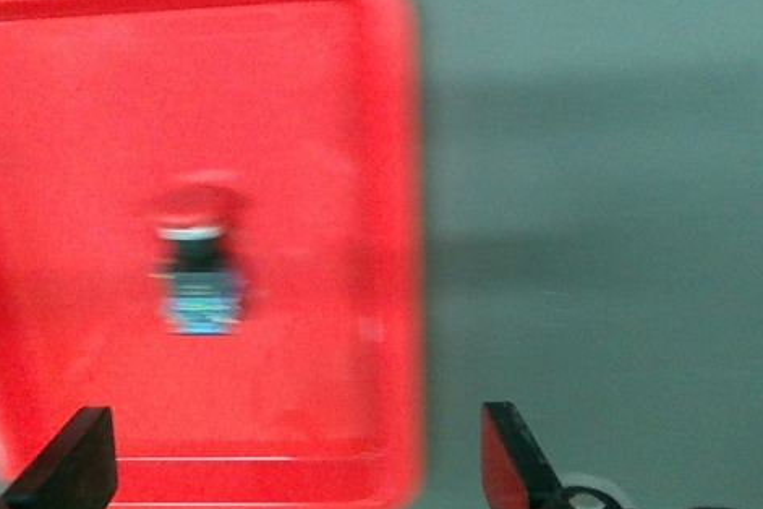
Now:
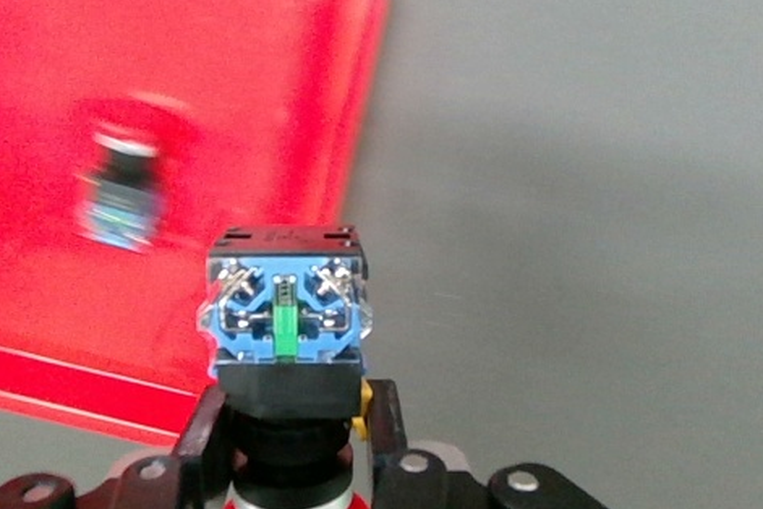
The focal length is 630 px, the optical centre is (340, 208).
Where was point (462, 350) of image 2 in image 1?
[583, 342]
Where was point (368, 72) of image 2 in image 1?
[412, 88]
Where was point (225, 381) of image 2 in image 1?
moved
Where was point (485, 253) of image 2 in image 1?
[581, 237]
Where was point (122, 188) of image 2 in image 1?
[197, 275]
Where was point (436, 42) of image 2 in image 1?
[474, 39]
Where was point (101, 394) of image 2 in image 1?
[229, 481]
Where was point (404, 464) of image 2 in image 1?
on the gripper
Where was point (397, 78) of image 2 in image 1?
[443, 86]
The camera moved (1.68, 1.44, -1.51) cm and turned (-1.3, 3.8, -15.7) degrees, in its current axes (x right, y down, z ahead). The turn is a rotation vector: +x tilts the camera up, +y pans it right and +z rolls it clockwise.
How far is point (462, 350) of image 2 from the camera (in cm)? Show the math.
Same point in image 1: (583, 342)
Lens distortion: small
Without the rotation = (583, 342) rotated by (1.3, -3.8, 15.7) degrees = (494, 378)
Disparity in x = 494 − 462 = 32 px
Pixels from centre = 494 − 340 = 154 px
Depth = (focal length × move right − pixels from centre × move ahead) ÷ disparity = (630 × 1.68 − 154 × (-1.51)) ÷ 32 = (1058.4 − (-232.54)) ÷ 32 = 1290.94 ÷ 32 = 40.3 cm
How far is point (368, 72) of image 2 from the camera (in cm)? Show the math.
Same point in image 1: (412, 88)
Lens distortion: small
Without the rotation = (412, 88) rotated by (1.3, -3.8, 15.7) degrees = (402, 92)
Disparity in x = 402 − 368 = 34 px
Pixels from centre = 402 − 340 = 62 px
Depth = (focal length × move right − pixels from centre × move ahead) ÷ disparity = (630 × 1.68 − 62 × (-1.51)) ÷ 34 = (1058.4 − (-93.62)) ÷ 34 = 1152.02 ÷ 34 = 33.9 cm
